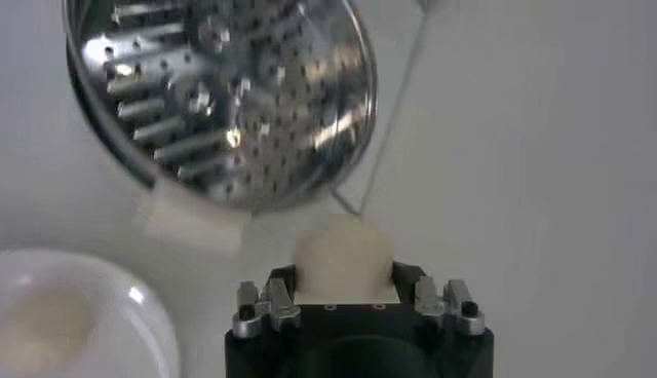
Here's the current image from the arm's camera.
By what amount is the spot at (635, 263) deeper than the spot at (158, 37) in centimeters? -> 9.8 centimeters.
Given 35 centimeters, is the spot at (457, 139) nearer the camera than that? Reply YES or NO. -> NO.
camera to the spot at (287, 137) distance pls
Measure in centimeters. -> 39.9 centimeters.
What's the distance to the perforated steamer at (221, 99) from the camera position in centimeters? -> 36.5 centimeters.
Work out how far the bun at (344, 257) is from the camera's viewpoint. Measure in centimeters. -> 22.9 centimeters.
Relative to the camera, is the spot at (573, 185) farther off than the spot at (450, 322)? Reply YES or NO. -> YES.
